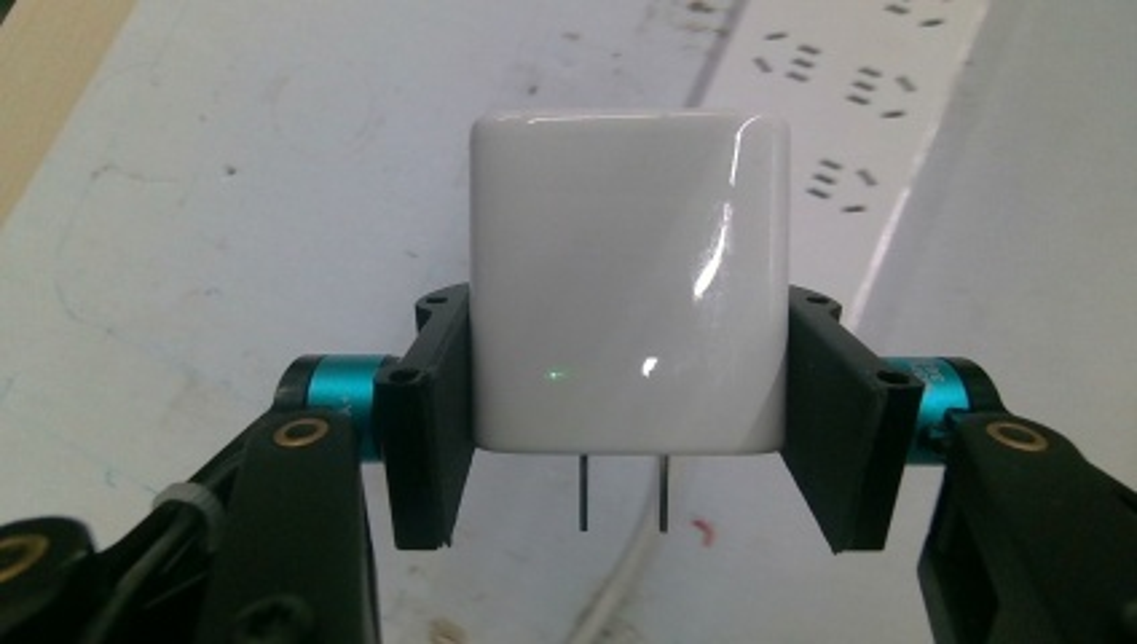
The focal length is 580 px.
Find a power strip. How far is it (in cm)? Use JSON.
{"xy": [846, 68], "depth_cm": 23.5}
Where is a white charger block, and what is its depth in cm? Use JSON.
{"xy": [628, 224], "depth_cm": 8.9}
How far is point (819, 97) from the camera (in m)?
0.233
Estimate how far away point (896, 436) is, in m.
0.073
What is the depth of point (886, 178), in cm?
22.5
